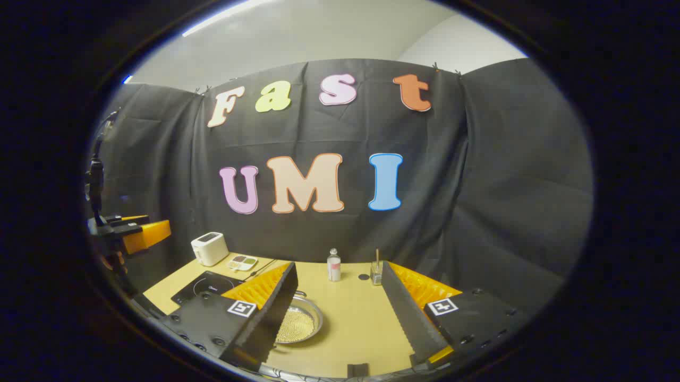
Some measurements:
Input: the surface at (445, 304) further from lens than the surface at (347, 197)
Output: No
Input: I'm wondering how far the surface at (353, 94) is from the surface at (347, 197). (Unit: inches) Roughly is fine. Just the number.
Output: 23
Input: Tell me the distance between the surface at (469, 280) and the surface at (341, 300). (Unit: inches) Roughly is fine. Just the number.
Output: 25
